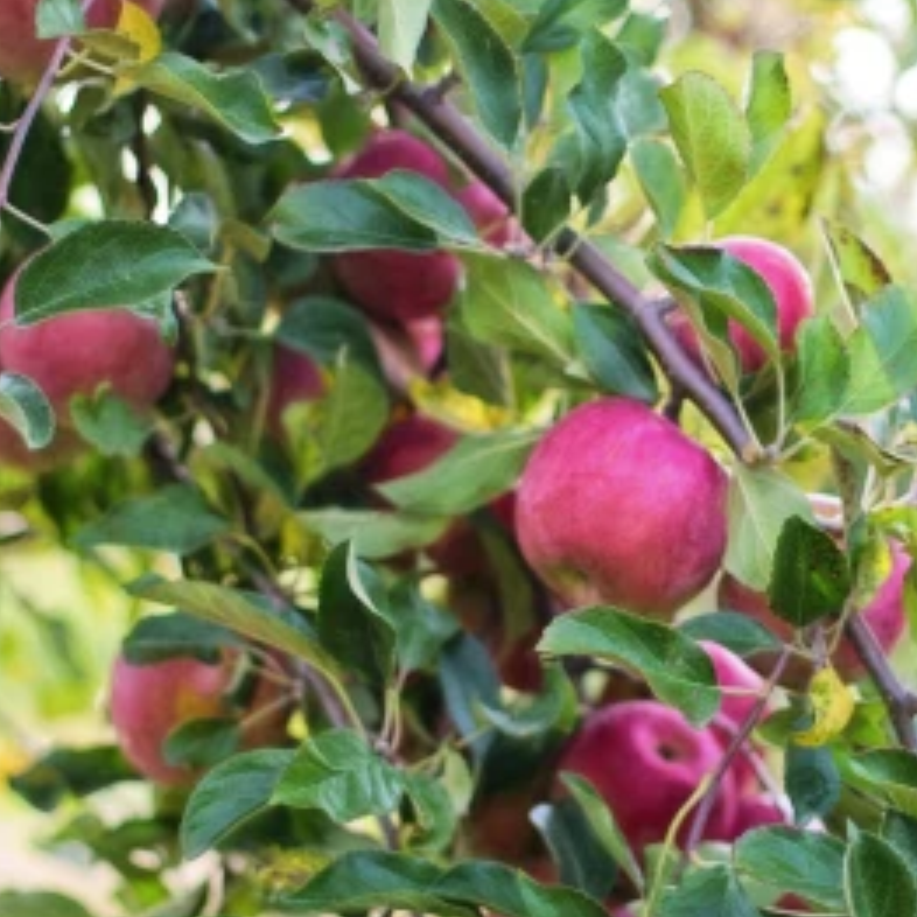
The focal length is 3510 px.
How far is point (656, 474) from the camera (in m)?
1.217
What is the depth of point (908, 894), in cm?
112.1
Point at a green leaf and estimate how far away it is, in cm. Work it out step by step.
Location: (106, 267)
Edges: (15, 288), (201, 250)
Size in the image = √((201 - 15)² + (288 - 250)²) = 190 px
Real size ≈ 6.0 cm
Distance from the camera = focal length × real size / size in the image = 3510 × 6.0 / 190 = 110.8 cm
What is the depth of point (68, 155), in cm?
138.1
